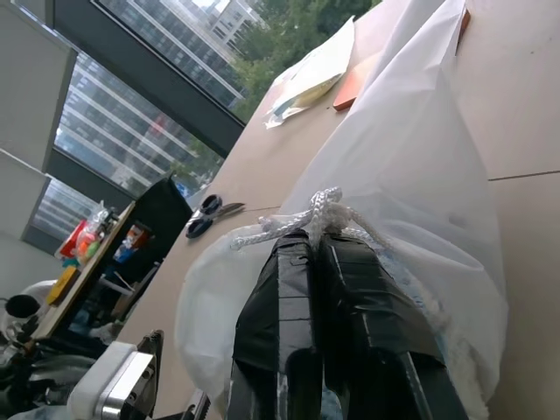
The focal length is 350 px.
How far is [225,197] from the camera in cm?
66.7

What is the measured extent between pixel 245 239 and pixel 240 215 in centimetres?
45.1

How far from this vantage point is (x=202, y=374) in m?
0.133

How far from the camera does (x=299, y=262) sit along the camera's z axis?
0.235ft

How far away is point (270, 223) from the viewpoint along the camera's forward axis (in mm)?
103

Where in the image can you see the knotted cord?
(325,207)

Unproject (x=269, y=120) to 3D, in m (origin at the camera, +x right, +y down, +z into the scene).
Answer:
(-0.018, -0.188, 0.723)

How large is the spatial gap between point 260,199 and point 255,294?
0.459 m

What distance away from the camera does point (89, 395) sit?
7.00 inches

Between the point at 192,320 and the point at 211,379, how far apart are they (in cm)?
2.5

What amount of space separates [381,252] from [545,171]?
16.3 cm

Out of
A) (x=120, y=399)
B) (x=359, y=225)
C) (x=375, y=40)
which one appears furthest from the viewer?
(x=375, y=40)

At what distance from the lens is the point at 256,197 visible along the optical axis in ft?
1.787

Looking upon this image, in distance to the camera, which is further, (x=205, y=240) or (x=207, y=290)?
(x=205, y=240)

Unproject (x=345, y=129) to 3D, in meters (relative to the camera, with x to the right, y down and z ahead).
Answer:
(0.033, -0.039, 0.168)

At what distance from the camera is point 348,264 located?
69 millimetres

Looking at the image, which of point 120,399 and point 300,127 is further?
point 300,127

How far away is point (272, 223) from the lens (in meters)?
0.103
